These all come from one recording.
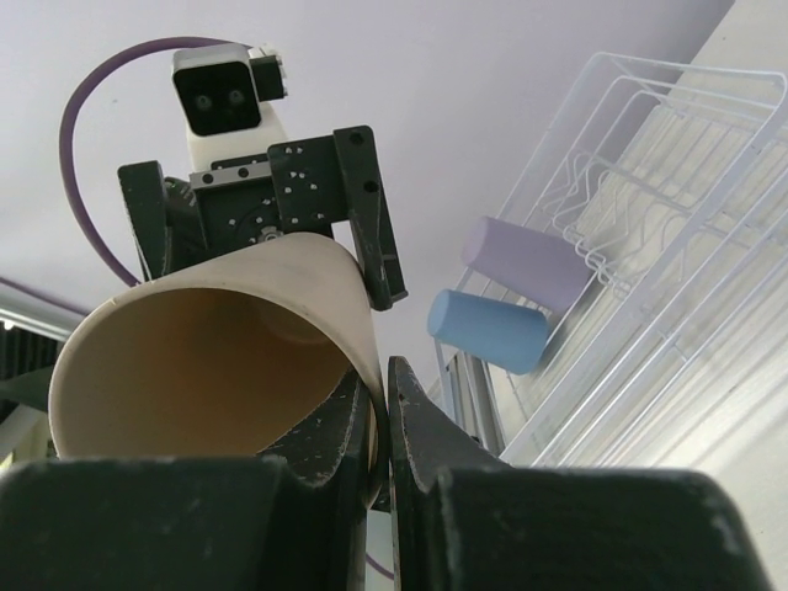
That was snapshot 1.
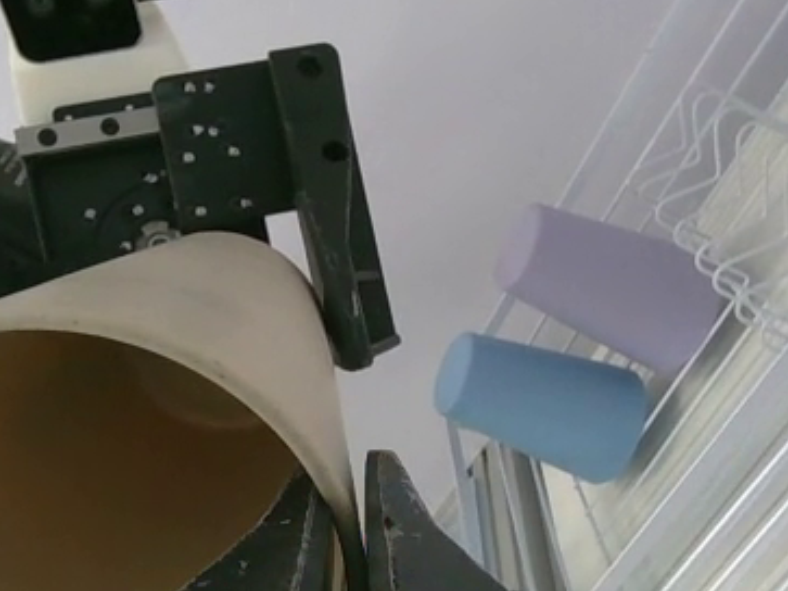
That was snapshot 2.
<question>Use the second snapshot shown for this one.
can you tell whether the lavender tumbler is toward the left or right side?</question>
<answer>right</answer>
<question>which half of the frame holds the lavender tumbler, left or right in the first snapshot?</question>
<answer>right</answer>
